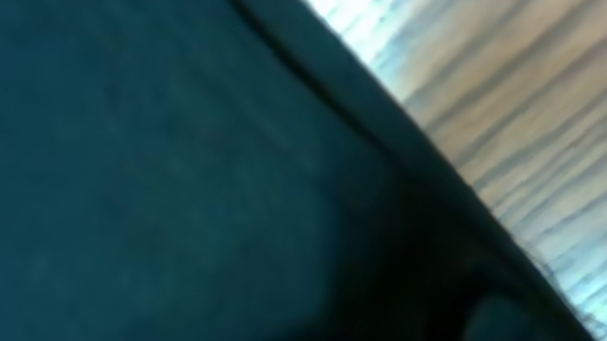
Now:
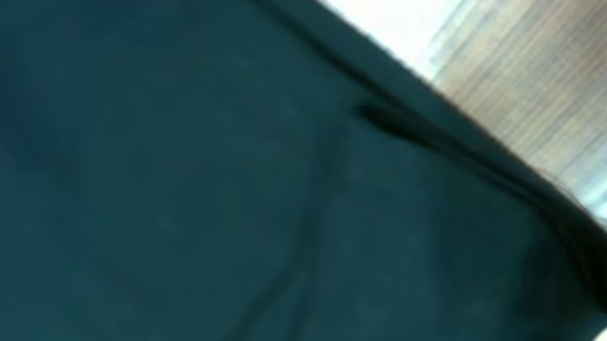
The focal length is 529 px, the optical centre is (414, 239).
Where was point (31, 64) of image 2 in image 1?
[49, 299]
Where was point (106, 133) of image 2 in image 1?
out of view
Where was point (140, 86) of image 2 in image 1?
[192, 338]
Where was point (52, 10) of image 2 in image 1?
[93, 247]
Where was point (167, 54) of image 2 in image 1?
[236, 309]
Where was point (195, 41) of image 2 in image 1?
[275, 300]
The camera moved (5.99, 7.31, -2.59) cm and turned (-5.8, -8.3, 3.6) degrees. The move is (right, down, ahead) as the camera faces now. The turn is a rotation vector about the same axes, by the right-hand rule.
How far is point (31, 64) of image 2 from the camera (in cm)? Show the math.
Match in image 1: (49, 299)
Lens distortion: small
Without the rotation = (49, 299) rotated by (5.8, 8.3, -3.6) degrees = (157, 261)
Shift in y = 261 - 64 = 197 px
Pixels from centre = 261 - 239 = 22 px
Depth = (focal length * move down - pixels from centre * move ahead) / shift = (529 * 7.31 - 22 * (-2.59)) / 197 = (3866.99 - (-56.98)) / 197 = 3923.97 / 197 = 19.9 cm
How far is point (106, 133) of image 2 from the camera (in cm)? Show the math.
Match in image 1: out of view, so can't triangulate
Estimated depth: about 20.4 cm
